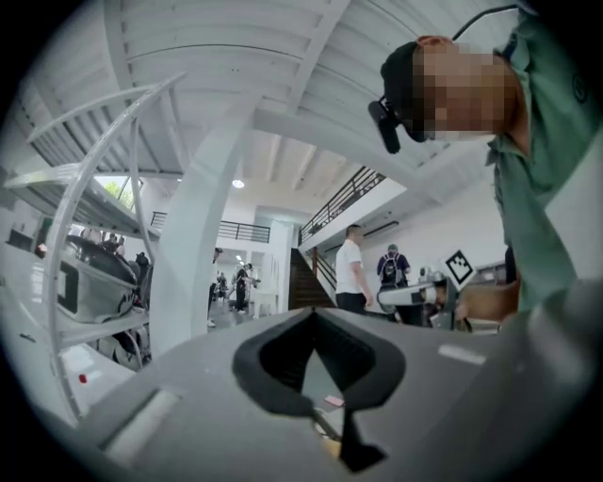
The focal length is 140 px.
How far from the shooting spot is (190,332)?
513 millimetres

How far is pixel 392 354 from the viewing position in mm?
51

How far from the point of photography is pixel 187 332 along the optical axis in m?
0.484

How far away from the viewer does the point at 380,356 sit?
0.170 ft

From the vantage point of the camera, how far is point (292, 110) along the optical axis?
120.0 centimetres

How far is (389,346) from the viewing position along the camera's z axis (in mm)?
55

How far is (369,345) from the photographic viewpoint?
0.059 meters
